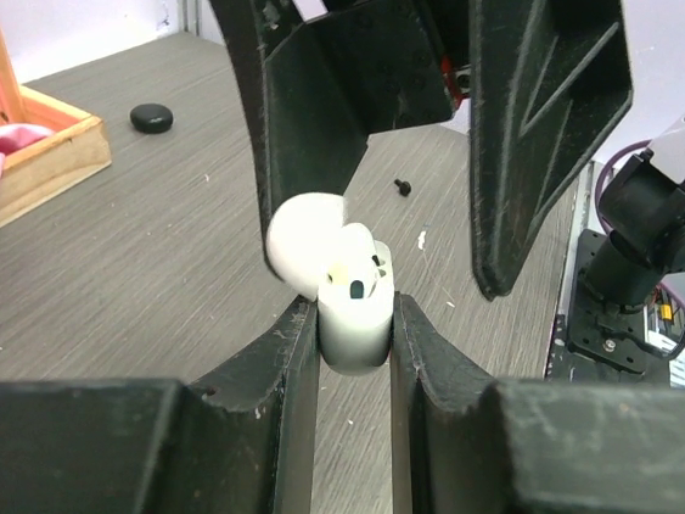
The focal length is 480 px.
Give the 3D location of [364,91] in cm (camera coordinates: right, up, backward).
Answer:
(0.8, 6.2, -17.8)

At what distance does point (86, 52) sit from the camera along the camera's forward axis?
70.4 centimetres

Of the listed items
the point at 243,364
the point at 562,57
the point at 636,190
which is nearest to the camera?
the point at 243,364

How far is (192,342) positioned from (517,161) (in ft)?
1.065

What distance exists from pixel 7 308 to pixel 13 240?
3.18 inches

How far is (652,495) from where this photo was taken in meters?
0.030

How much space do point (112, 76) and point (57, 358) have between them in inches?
18.77

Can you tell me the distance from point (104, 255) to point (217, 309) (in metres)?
0.119

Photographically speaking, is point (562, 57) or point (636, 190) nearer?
point (562, 57)

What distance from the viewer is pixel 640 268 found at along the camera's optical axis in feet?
1.397

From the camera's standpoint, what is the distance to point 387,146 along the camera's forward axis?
65.1cm

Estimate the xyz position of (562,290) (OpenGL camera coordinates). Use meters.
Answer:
(0.229, -0.035, -0.488)

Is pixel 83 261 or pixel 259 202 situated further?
pixel 83 261

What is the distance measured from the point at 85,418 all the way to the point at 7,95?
591mm

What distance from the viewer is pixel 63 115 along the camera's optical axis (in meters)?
0.490

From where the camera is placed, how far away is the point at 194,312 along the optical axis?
39.8cm

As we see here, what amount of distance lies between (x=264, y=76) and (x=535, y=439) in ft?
0.442

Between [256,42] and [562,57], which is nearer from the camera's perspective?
[562,57]

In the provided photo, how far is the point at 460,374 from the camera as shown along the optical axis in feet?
0.272

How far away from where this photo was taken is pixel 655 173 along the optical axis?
39.0cm

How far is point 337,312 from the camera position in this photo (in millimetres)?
117

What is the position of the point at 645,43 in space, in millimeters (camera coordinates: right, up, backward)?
(390, 275, -590)

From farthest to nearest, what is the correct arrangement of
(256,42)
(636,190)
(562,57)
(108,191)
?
(108,191) → (636,190) → (256,42) → (562,57)
